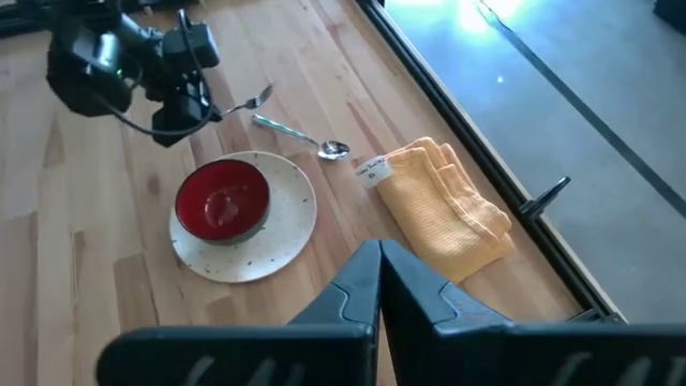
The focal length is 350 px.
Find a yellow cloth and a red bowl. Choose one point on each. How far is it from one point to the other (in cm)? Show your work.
Yellow cloth: at (453, 225), depth ≈ 47.1 cm
Red bowl: at (222, 197), depth ≈ 47.4 cm
Gap across the image ≈ 31.6 cm
Depth gap = 47.4 - 47.1 = 0.3 cm
Distance = √(gap across the image² + depth gap²) = √(31.6² + 0.3²) = 31.6 cm
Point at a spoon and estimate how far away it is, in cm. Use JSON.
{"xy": [332, 150], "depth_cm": 55.6}
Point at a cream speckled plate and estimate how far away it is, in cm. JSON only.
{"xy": [237, 263], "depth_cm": 45.9}
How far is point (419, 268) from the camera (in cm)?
8.3
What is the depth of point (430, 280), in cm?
7.6
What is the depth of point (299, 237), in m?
0.478
